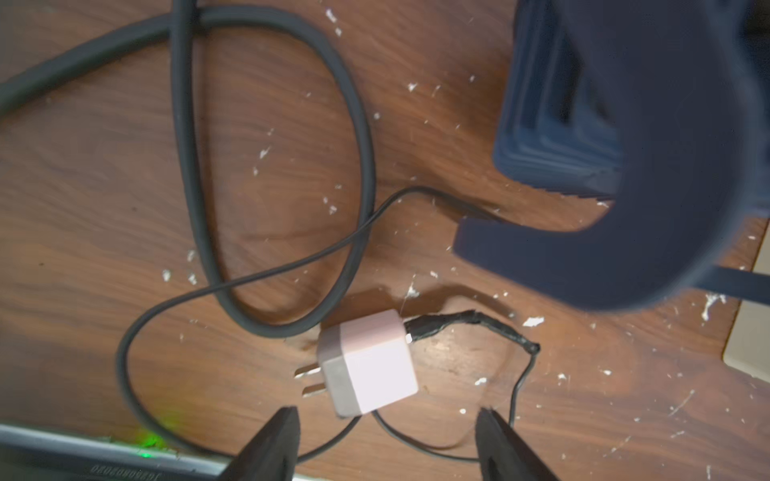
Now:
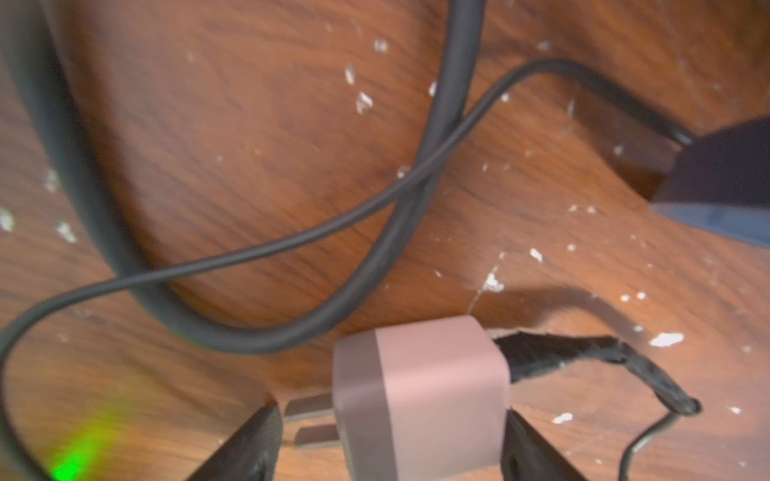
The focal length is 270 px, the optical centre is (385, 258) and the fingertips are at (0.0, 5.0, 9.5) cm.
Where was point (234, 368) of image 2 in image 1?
[268, 350]
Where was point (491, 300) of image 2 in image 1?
[413, 302]
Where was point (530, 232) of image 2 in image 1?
[427, 262]
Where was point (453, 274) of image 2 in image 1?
[389, 288]
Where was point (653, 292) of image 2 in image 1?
[513, 291]
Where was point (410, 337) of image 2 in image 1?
[357, 324]
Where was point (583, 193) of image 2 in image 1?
[452, 240]
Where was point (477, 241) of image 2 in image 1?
[398, 269]
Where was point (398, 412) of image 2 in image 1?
[351, 356]
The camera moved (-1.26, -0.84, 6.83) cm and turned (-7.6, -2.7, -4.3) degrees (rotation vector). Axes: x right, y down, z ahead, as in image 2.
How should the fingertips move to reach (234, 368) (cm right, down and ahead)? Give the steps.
Match in image 1: (268, 350)
Lens distortion: small
Without the rotation = (268, 350) rotated by (7.6, 2.7, 4.3) degrees = (281, 302)
Shift in y = 302 − 368 = -66 px
Pixels from centre = 302 − 258 = 44 px
Depth = (focal length × move down − pixels from centre × move ahead) ÷ shift = (270 × (-0.84) − 44 × 6.83) ÷ (-66) = (-226.8 − 300.52) ÷ (-66) = -527.32 ÷ (-66) = 8.0 cm
Right of the camera ≈ -4.5 cm
Down from the camera ≈ 3.0 cm
From the fingertips = (right, down, depth) − fingertips = (-4.5, 3.0, 8.0) − (0.0, 5.0, 9.5) = (-4.5, -2.0, -1.5) cm
Would closing now pinch that exact spot? no
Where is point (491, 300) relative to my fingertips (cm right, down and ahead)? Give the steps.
Match in image 1: (413, 302)
Lens distortion: small
Without the rotation = (413, 302) rotated by (7.6, 2.7, 4.3) degrees = (423, 268)
Shift in x = 423 − 491 = -68 px
Pixels from centre = 423 − 385 = 38 px
Depth = (focal length × move right − pixels from centre × move ahead) ÷ shift = (270 × (-1.26) − 38 × 6.83) ÷ (-68) = (-340.2 − 259.54) ÷ (-68) = -599.74 ÷ (-68) = 8.8 cm
Right of the camera = (x − centre x) × depth ÷ focal length = (491 − 385) × 8.8 ÷ 270 = 3.5 cm
Down from the camera = (y − centre y) × depth ÷ focal length = (300 − 258) × 8.8 ÷ 270 = 1.4 cm
From the fingertips = (right, down, depth) − fingertips = (3.5, 1.4, 8.8) − (0.0, 5.0, 9.5) = (3.5, -3.6, -0.7) cm
Would closing now pinch that exact spot? no
